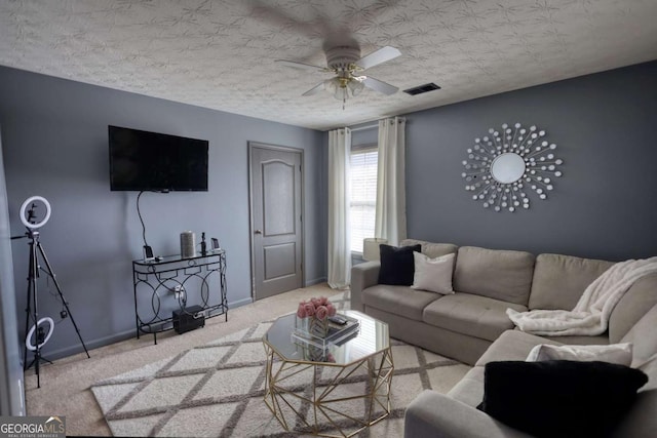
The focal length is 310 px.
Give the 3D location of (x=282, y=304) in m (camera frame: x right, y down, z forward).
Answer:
(-0.61, 1.14, 4.17)

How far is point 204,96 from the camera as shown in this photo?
10.7ft

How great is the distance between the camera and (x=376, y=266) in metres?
3.49

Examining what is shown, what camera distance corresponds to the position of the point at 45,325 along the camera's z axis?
271 centimetres

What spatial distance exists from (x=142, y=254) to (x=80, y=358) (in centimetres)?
103

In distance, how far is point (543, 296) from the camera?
8.68 feet

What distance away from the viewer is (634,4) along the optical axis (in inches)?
68.7

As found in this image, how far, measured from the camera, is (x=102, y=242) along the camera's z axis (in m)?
2.99

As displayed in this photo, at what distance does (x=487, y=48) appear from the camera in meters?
2.27

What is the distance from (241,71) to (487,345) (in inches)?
117

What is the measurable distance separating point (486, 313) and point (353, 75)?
219 centimetres

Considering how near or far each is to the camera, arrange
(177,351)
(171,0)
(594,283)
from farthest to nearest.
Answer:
(177,351), (594,283), (171,0)

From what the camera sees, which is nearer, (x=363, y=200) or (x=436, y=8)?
(x=436, y=8)

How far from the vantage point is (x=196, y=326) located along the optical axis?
3369 millimetres

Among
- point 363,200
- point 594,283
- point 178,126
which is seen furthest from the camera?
point 363,200

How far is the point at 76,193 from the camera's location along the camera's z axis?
2.83m

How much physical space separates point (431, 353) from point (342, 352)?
1234 mm

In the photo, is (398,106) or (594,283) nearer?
(594,283)

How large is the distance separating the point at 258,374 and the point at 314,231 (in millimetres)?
2849

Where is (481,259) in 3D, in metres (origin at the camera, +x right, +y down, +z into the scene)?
(1.52, 0.40, 3.08)

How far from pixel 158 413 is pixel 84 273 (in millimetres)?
1643

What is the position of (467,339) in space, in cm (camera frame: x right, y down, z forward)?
(115, 99, 256)

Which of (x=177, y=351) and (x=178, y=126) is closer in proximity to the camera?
(x=177, y=351)
